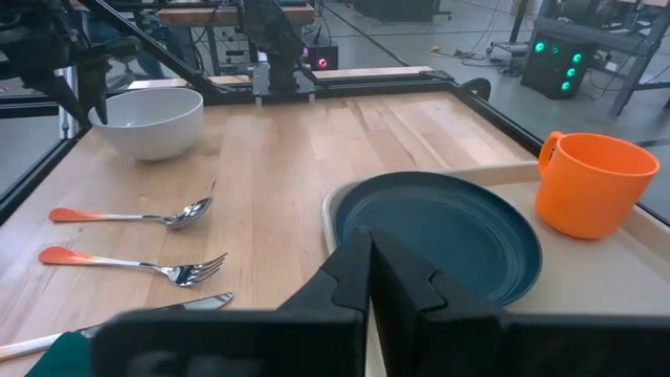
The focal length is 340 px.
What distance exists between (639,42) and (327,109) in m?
3.207

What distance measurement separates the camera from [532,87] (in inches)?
126.55

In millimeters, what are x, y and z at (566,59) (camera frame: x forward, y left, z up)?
(2882, -2002, 1106)

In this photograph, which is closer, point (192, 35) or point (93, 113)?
point (93, 113)

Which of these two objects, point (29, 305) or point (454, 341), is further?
point (29, 305)

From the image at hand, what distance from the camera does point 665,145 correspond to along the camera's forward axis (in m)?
2.377

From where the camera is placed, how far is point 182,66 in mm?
639

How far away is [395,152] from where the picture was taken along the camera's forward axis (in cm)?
52.6

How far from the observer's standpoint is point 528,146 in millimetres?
532

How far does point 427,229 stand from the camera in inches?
14.25

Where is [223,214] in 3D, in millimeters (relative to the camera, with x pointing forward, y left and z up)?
(404, 131, -31)

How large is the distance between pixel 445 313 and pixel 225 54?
3.347 metres

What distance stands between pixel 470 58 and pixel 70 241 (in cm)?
393.7

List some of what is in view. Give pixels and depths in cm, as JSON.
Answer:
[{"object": "orange cup", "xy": [597, 183], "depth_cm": 32.7}, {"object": "dark teal plate", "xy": [445, 236], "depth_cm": 35.4}]

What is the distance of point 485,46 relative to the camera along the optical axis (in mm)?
3675

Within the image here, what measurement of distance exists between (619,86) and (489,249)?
359.9 cm

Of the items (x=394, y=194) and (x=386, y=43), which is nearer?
(x=394, y=194)

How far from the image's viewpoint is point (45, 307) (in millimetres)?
296
